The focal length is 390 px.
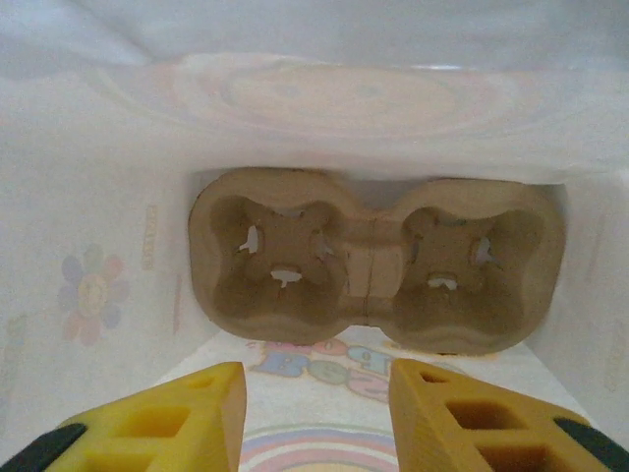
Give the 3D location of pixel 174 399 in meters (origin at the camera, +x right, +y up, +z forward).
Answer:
(-0.025, -0.030, 0.072)

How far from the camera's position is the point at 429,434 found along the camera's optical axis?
63mm

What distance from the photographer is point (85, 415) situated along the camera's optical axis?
6.7cm

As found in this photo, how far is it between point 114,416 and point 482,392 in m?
0.066

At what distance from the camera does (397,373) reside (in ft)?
0.276

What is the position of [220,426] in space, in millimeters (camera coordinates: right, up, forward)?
(-17, -35, 72)

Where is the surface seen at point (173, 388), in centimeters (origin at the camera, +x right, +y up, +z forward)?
(-2.7, -3.0, 7.6)

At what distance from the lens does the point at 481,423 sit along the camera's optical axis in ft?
0.237

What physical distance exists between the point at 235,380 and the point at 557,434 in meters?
0.059

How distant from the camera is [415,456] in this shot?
7.3cm

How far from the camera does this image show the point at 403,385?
8.0 centimetres

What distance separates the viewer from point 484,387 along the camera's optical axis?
7.4 centimetres

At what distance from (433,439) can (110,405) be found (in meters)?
0.057

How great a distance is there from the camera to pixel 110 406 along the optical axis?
2.75 inches

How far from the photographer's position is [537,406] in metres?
0.067
